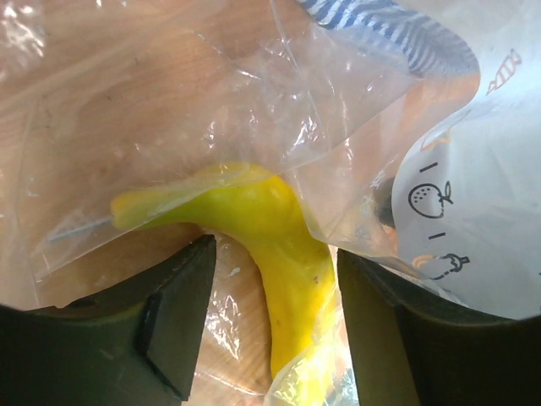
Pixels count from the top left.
**Which one is farther, camera-wise: the surface at (405, 341) or the surface at (261, 13)?**
Comparing the surface at (405, 341) with the surface at (261, 13), the object at greater depth is the surface at (261, 13).

**Find the depth of the surface at (34, 42).**
The distance between the lens and the surface at (34, 42) is 101 millimeters.

**does the camera sit more than 370 millimeters from the surface at (347, 105)
Reply YES or NO.**
NO

**Could you estimate how far the surface at (325, 66) is from the camera?**
The surface at (325, 66) appears at a camera distance of 186 millimeters.

**How far away from the viewer does the surface at (254, 226) sit?**
Relative to the camera, the surface at (254, 226) sits at a depth of 137 millimeters.

**What's the distance to the surface at (209, 191) from the camera position?**
The surface at (209, 191) sits 131 millimeters from the camera.

